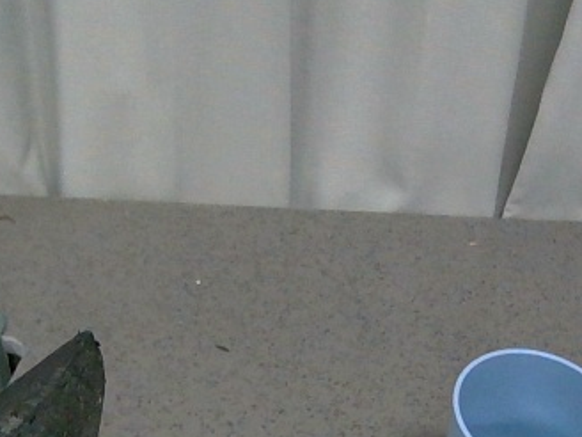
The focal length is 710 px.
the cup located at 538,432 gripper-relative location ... right: 10.0 cm, down: 20.8 cm and forward: 18.6 cm
